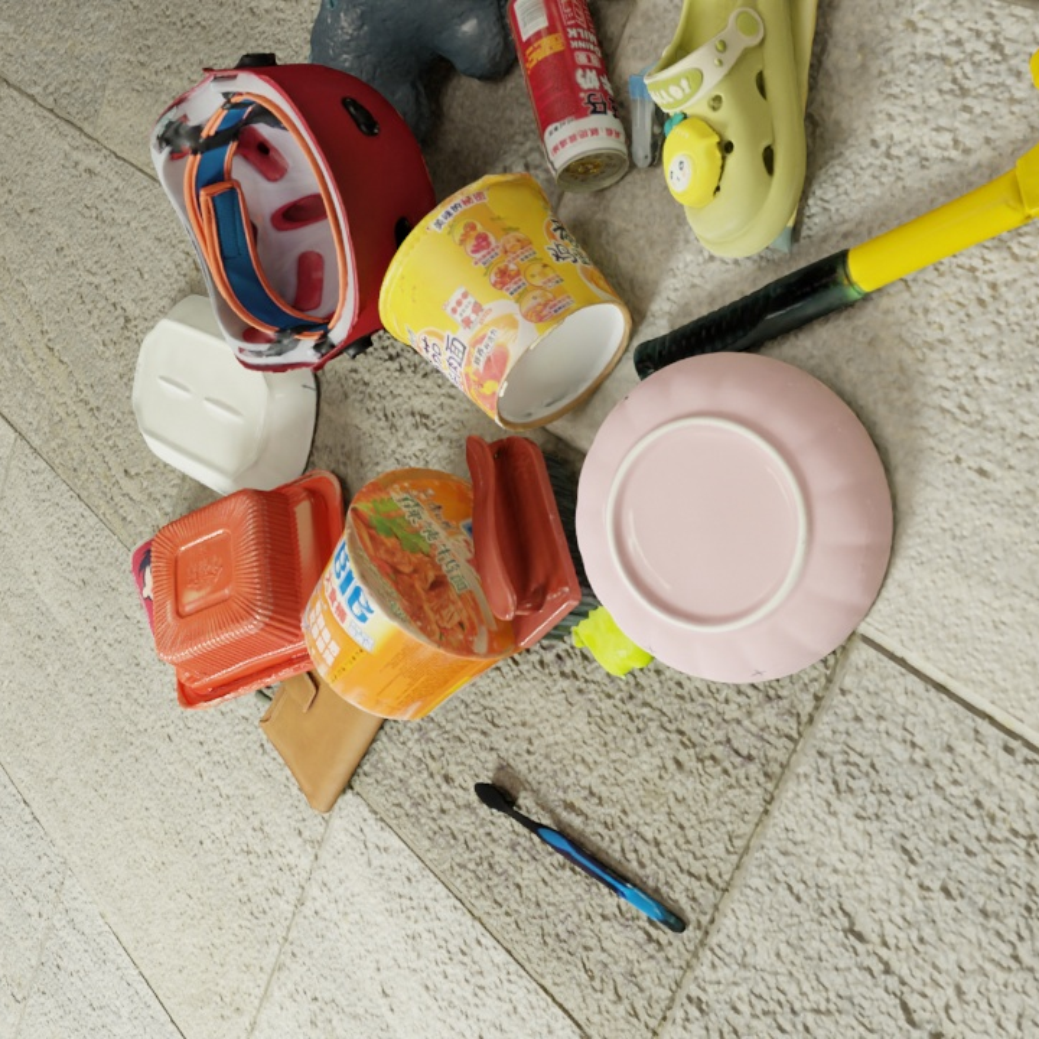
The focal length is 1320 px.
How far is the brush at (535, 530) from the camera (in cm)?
85.2
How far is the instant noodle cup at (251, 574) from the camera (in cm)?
104.6
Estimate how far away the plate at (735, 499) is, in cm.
75.2
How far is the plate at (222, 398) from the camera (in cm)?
116.2
